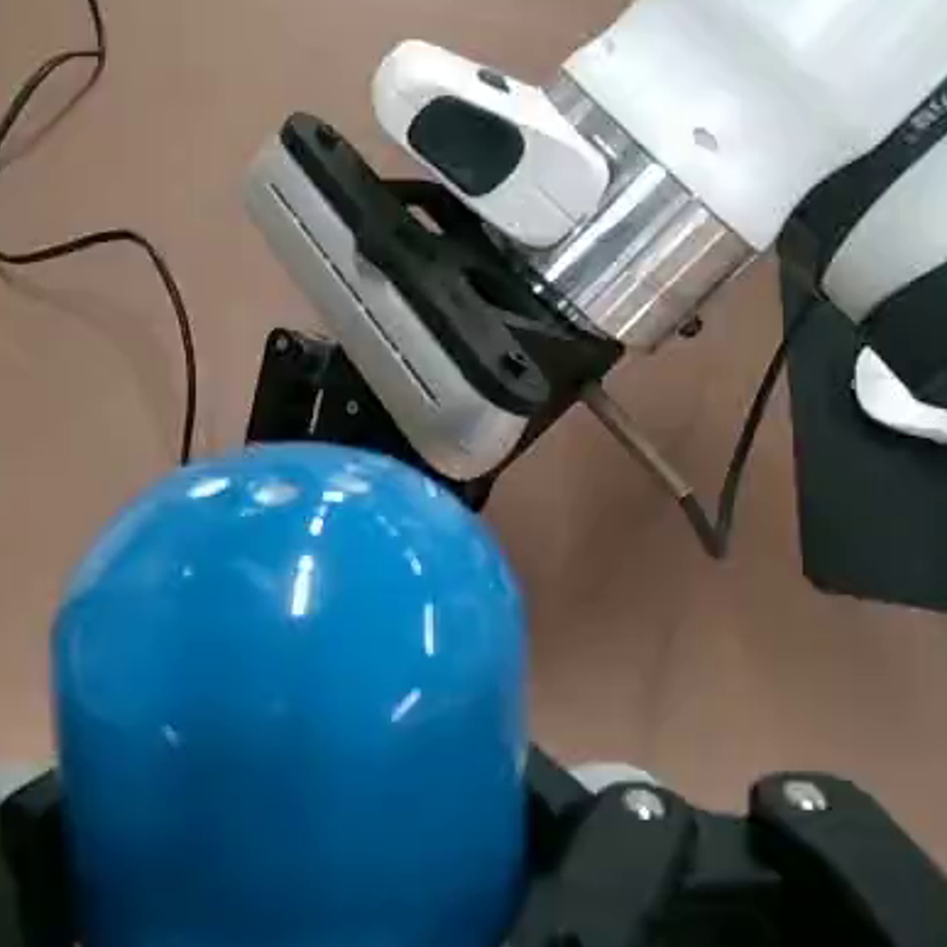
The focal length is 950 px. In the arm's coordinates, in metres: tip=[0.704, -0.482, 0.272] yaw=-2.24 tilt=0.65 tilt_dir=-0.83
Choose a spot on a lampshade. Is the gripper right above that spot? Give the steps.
Lampshade: pixel (287, 649)
Where the gripper would land: (336, 700)
Gap right in the picture ≈ -0.008 m
Gap up in the picture ≈ -0.010 m, ignoring height (the point only appears above the landing spot because of the viewpoint)
Picture right, in the arm's axes = (cos(yaw), sin(yaw)) = (cos(-2.24), sin(-2.24)) = (-0.620, -0.784)
Picture up, in the arm's axes = (-sin(yaw), cos(yaw)) = (0.784, -0.620)
Move = gap right · picture right + gap up · picture up = -0.008 · (-0.620, -0.784) + (-0.010) · (0.784, -0.620) = (-0.003, 0.012) m
Goal = tip + move = (0.704, -0.482) + (-0.003, 0.012) = (0.701, -0.470) m
Length of the move = √((-0.003)² + 0.012²) = 0.012 m
Lined up (within 0.02 m)? 0.012 < 0.02, so yes
